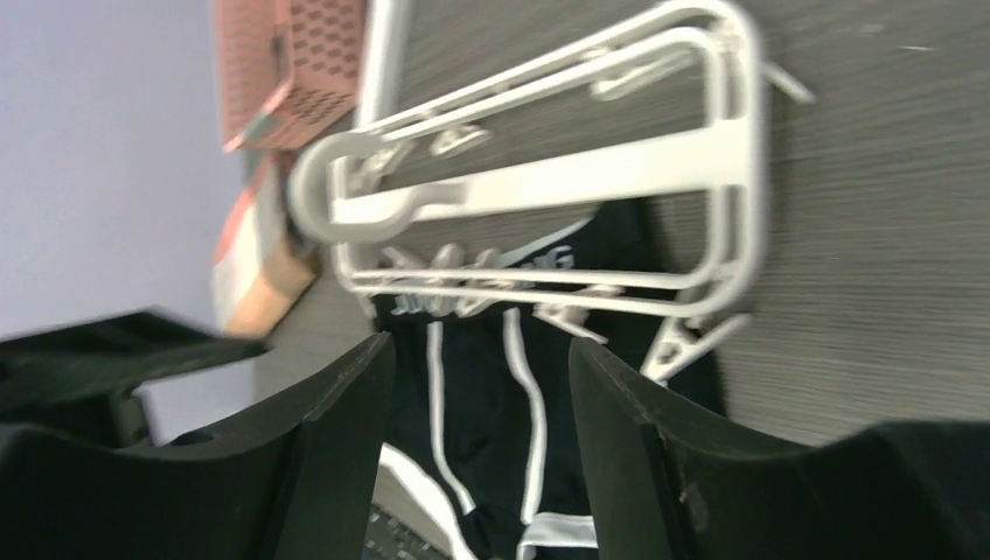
Work out how far the gripper fingertips are from the white clip at (x=565, y=315).
5.5in.
Is the pink perforated basket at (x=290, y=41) beyond where the jaws end up after a 20in advance along their pointing direction? Write 1 for yes and 0 for no.
0
is the pink perforated basket on the gripper's right side
Write 1 for yes and 0 for no.
0
